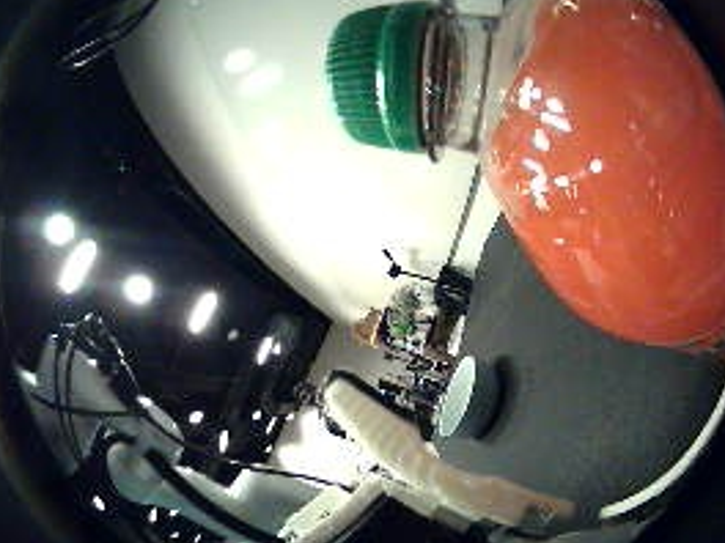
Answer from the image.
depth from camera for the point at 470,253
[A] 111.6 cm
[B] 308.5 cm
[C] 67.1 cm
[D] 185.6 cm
A

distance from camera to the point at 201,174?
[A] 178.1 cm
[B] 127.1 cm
A

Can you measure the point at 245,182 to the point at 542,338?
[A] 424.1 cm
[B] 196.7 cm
B

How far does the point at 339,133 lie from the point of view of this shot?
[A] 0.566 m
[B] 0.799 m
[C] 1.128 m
B

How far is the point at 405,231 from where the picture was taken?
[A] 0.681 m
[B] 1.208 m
B

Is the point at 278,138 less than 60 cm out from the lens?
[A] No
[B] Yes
A

